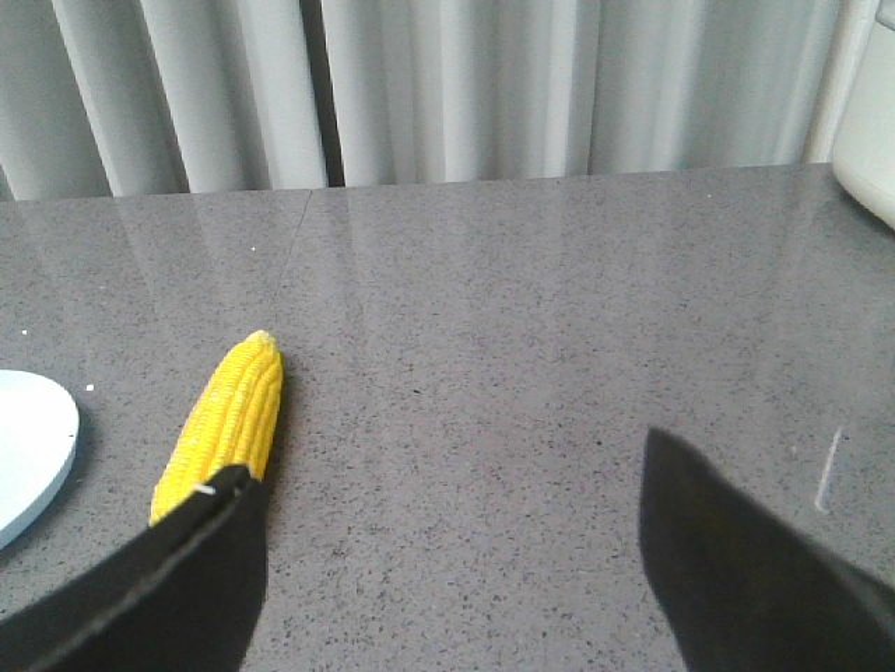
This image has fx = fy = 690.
### Swinging the camera to the left, is the corn lost from view earlier or later than the middle of the current shot?
Later

### If you had to point to where the plate near (38,413) is, would you point left or right of centre?
Left

### Which way should a virtual pan shift the view, right or left, so that the corn drifts toward the centre?
Left

### To get the plate near (38,413) more centred, should the arm rotate the camera a bit right?
No

